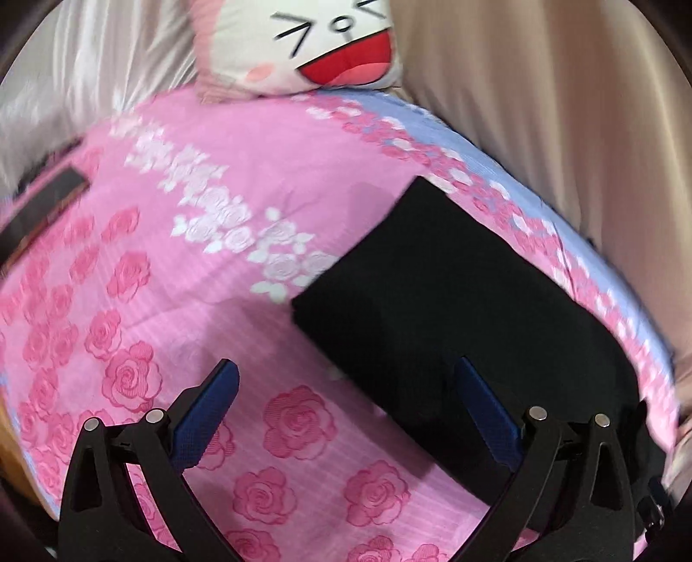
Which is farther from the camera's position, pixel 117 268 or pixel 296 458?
pixel 117 268

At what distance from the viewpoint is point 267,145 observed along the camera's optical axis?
24.2 centimetres

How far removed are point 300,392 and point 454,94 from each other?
0.49 m

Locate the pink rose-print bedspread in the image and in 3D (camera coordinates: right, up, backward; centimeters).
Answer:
(181, 242), at (-10.9, 2.7, -15.4)

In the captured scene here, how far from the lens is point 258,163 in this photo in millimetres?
220

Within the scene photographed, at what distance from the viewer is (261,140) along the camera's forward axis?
246mm

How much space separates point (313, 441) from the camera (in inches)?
4.39

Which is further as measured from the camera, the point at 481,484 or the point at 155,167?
the point at 155,167

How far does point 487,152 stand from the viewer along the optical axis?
39.3 centimetres

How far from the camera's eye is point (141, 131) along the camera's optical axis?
0.22 m

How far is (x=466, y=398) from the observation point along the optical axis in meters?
0.10

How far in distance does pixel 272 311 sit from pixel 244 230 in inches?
2.59

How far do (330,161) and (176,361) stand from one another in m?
0.22

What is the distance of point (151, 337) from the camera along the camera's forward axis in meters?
0.12

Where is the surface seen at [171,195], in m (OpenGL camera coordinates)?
(-0.139, 0.070, -0.175)

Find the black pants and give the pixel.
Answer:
(455, 310)

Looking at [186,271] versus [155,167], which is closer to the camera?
[186,271]

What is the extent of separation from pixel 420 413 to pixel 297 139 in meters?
0.28

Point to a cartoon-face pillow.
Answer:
(319, 47)

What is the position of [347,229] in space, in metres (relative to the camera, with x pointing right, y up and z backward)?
(0.002, 0.039, -0.196)
